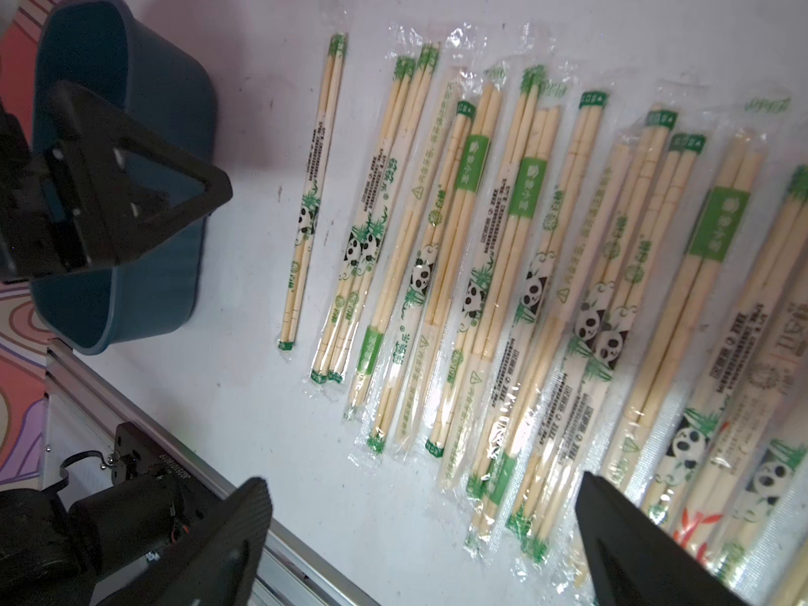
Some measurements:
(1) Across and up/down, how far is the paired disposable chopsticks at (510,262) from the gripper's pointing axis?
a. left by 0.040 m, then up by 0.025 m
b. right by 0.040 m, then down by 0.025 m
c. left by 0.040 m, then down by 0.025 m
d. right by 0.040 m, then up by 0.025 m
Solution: d. right by 0.040 m, then up by 0.025 m
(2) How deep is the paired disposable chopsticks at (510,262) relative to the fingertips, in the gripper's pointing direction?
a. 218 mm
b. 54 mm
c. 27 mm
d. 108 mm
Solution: d. 108 mm
